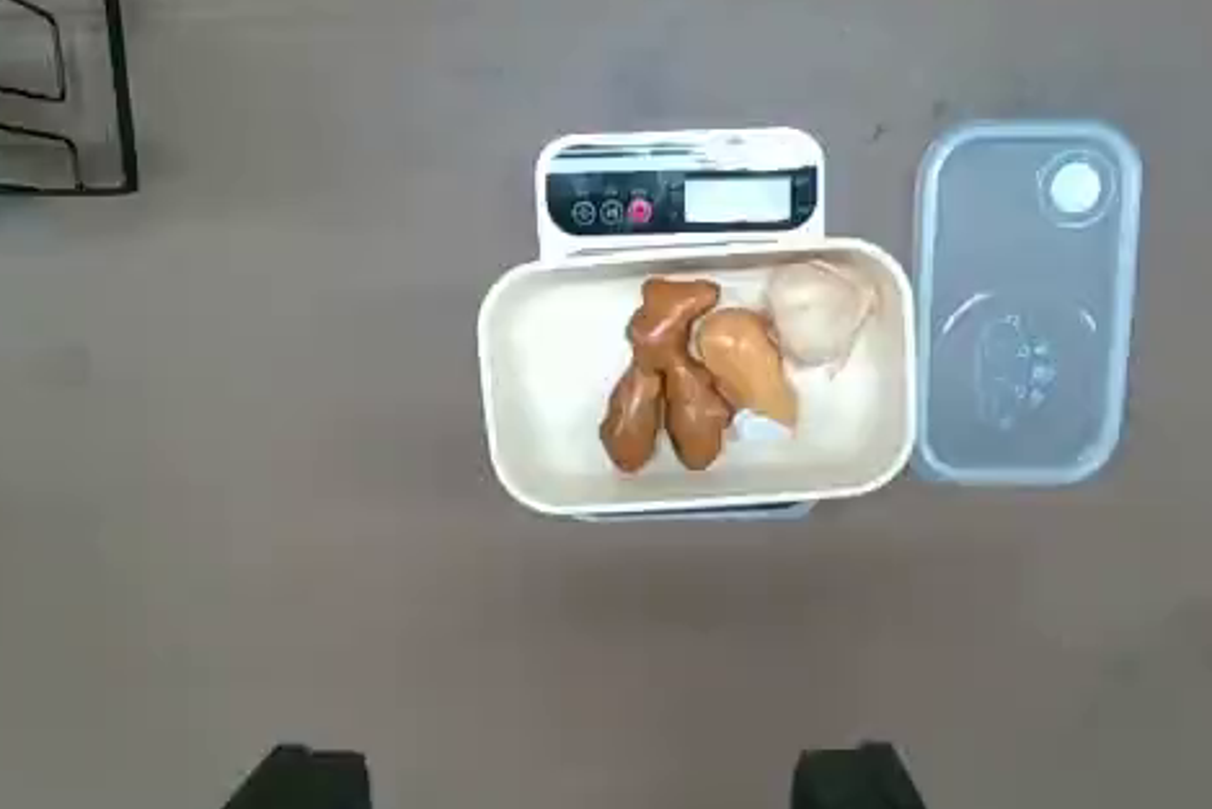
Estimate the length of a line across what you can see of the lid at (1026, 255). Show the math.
Physical size ≈ 19.1 cm
Edge pixels: (1017, 482), (1032, 123)
Size in the image = sqrt((1032 - 1017)^2 + (482 - 123)^2) = 359 px
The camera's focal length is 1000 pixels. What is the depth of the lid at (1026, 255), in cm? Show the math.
Depth = focal length * physical size / size in the image = 1000 * 19.1 / 359 = 53.2 cm
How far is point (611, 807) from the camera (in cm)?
61.0
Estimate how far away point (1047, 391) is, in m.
0.544
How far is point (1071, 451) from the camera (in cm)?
55.0
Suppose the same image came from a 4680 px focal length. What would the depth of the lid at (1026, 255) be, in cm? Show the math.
Depth = focal length * physical size / size in the image = 4680 * 19.1 / 359 = 249.0 cm
